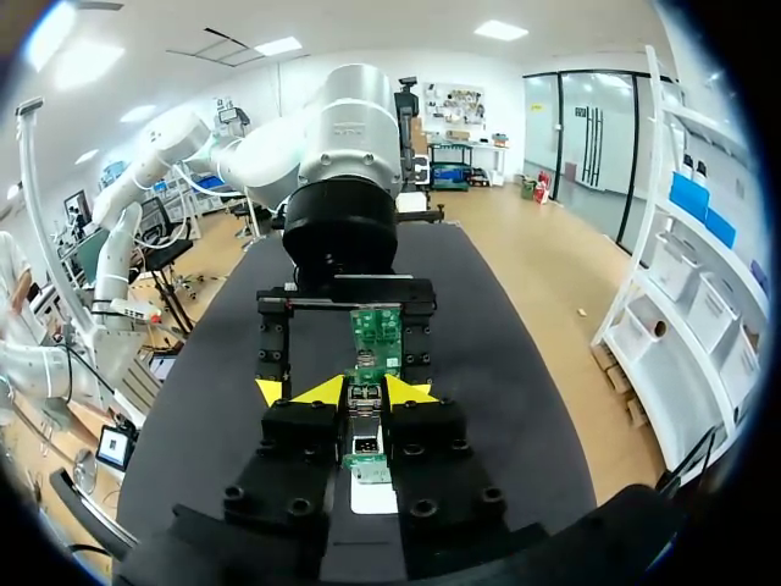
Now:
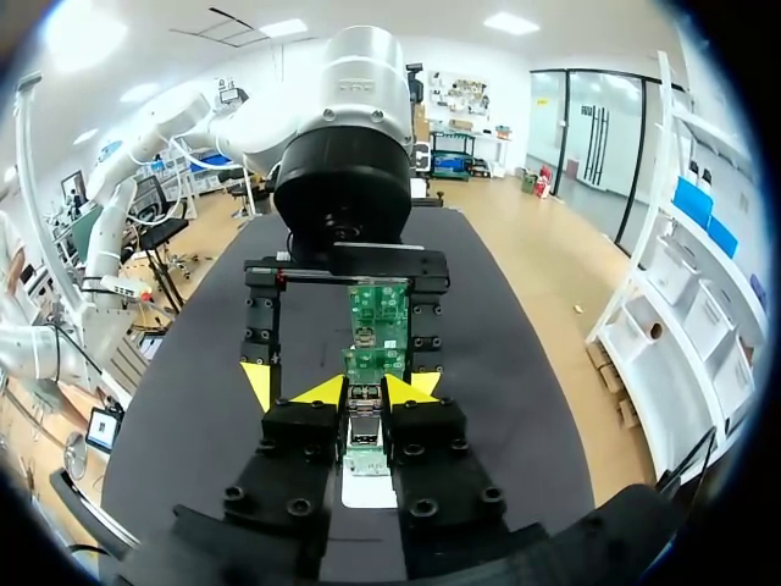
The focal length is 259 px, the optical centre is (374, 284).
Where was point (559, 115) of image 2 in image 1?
[554, 118]
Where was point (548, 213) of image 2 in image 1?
[548, 218]
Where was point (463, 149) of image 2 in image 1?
[461, 160]
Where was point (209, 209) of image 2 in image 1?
[212, 228]
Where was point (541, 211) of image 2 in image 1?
[541, 217]
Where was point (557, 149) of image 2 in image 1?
[553, 153]
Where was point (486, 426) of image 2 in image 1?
[486, 432]
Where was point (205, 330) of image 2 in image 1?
[217, 350]
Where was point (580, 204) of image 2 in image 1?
[579, 206]
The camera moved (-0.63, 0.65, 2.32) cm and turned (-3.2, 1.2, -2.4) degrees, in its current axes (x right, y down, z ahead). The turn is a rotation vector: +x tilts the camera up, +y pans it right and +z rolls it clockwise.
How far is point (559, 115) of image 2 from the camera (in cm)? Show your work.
In image 1: (554, 118)
Lens distortion: too large to triangulate
Depth ≈ 263.3 cm
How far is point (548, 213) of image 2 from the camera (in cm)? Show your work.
In image 1: (548, 218)
Lens distortion: too large to triangulate
Depth ≈ 264.6 cm
